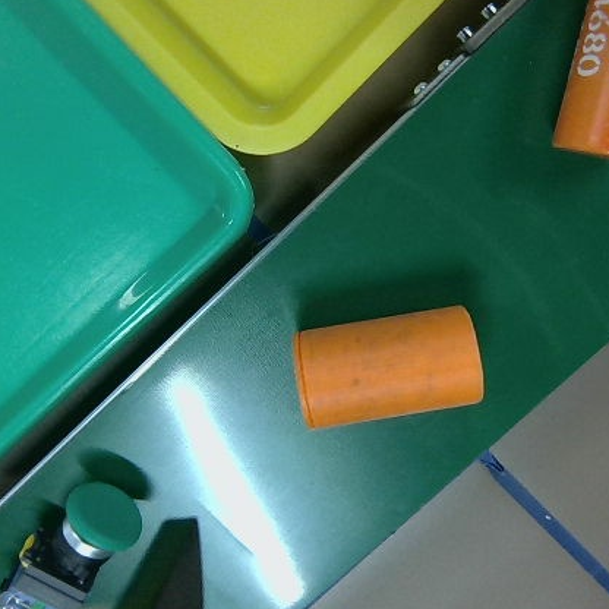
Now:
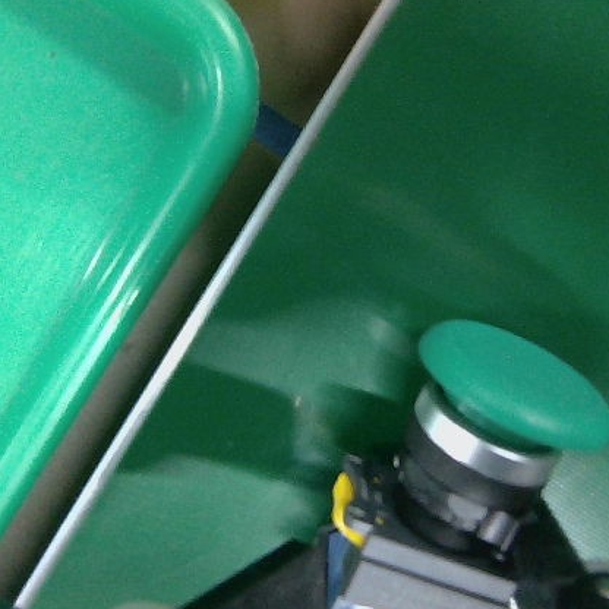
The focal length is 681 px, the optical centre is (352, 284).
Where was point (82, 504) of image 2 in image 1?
[128, 384]
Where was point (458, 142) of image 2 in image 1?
[326, 270]
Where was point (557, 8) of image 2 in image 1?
[375, 228]
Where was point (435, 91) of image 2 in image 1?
[321, 248]
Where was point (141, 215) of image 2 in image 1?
[179, 257]
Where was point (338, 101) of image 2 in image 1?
[282, 243]
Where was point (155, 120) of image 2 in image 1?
[197, 211]
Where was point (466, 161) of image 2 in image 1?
[327, 278]
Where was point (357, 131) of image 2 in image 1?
[287, 255]
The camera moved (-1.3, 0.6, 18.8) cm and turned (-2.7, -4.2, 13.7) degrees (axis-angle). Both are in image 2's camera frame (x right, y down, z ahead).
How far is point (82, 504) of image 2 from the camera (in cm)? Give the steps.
In image 1: (128, 384)
Lens distortion: small
Corrected for the turn = (128, 384) rotated by (2.7, 4.2, -13.7) degrees = (208, 393)
Parallax in x = 208 - 82 = 126 px
Pixels from centre = 208 - 352 = -144 px
Depth = (focal length · move right - pixels from centre · move ahead) / parallax = (681 · (-1.3) - (-144) · 18.8) / 126 = (-885.3 - (-2707.2)) / 126 = 1821.9 / 126 = 14.5 cm
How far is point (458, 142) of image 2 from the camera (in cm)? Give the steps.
In image 1: (326, 270)
Lens distortion: small
Corrected for the turn = (326, 270) rotated by (2.7, 4.2, -13.7) degrees = (369, 239)
Parallax in y = 239 - 142 = 97 px
Pixels from centre = 239 - 284 = -45 px
Depth = (focal length · move down - pixels from centre · move ahead) / parallax = (681 · 0.6 - (-45) · 18.8) / 97 = (408.6 - (-846)) / 97 = 1254.6 / 97 = 12.9 cm
